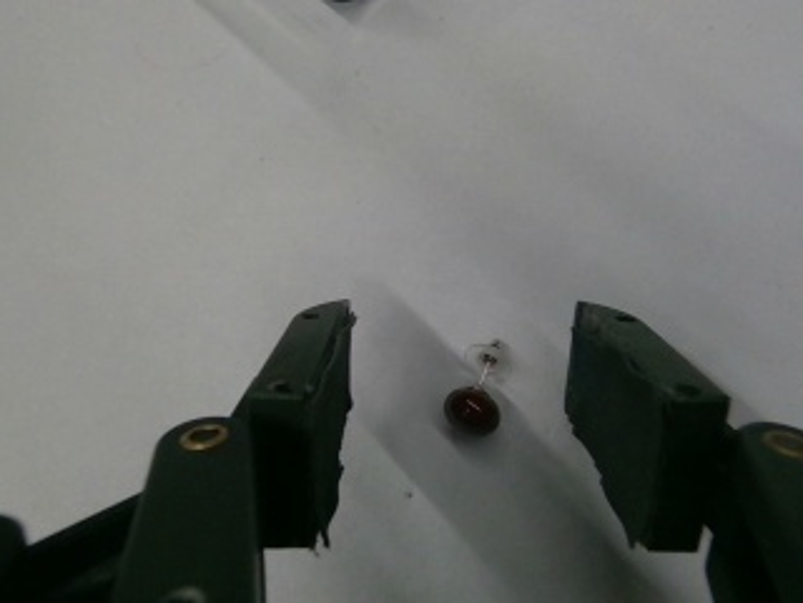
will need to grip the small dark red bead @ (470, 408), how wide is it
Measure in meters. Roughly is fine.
roughly 0.01 meters
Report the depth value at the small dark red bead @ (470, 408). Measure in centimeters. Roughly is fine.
I'd say 11 centimeters.
